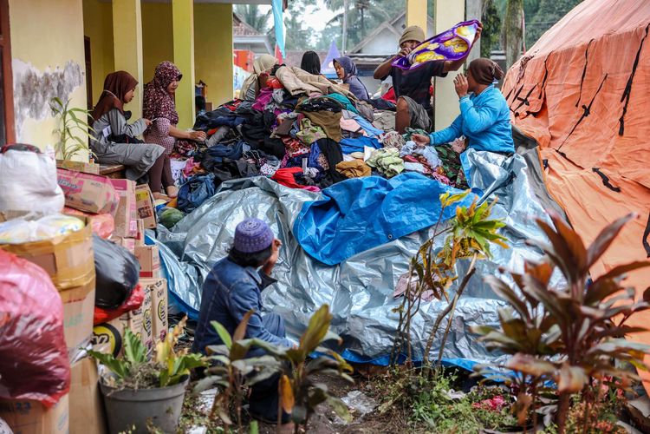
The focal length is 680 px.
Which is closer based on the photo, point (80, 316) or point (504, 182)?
point (80, 316)

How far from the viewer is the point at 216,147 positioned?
7.08 metres

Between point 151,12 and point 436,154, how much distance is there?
880 centimetres

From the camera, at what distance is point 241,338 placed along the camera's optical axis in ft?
8.69

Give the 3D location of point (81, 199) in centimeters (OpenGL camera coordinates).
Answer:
(-143, 10, -400)

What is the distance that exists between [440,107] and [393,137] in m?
0.85

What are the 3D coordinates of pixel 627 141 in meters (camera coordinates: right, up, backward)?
(2.54, 0.63, -5.75)

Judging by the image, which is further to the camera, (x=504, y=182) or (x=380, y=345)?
(x=504, y=182)

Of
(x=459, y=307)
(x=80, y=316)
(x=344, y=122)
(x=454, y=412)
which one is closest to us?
(x=80, y=316)

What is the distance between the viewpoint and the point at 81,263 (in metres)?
2.86

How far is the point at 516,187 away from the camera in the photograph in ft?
18.1

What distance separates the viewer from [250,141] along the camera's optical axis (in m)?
7.24

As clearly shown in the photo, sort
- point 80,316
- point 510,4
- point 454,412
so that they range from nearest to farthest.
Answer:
point 80,316 < point 454,412 < point 510,4

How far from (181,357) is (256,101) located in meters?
5.44

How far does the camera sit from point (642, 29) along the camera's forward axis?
600 centimetres

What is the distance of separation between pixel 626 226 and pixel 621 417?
1.52m

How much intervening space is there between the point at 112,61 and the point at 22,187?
398 inches

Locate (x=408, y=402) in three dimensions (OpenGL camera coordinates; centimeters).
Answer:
(48, -107, -394)

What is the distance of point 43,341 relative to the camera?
2.51 metres

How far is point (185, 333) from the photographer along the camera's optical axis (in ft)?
16.3

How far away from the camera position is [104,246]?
3.28 meters

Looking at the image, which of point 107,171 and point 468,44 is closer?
point 107,171

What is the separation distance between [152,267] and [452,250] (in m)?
2.01
